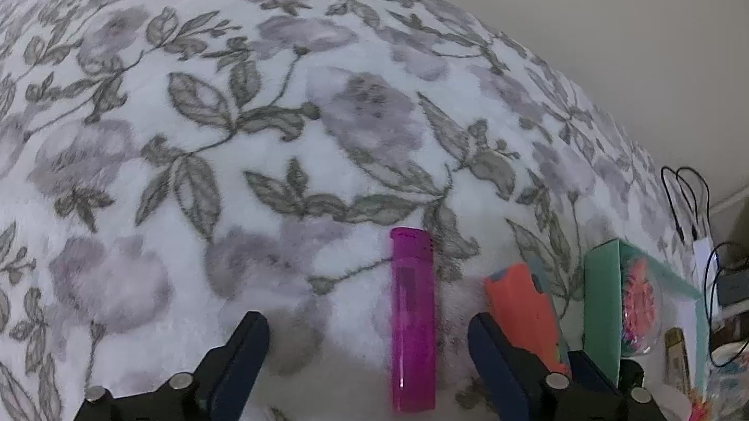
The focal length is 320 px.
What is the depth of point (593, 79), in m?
0.297
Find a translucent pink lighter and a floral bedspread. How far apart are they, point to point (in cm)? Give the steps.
Translucent pink lighter: at (414, 329), depth ≈ 12.7 cm
Floral bedspread: at (191, 134), depth ≈ 14.0 cm
Offset in the image plane ≈ 14.1 cm
Depth offset = 14.0 − 12.7 = 1.3 cm
Total distance = √(offset in the image plane² + depth offset²) = √(14.1² + 1.3²) = 14.2 cm
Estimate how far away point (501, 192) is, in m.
0.181
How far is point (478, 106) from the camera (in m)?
0.203
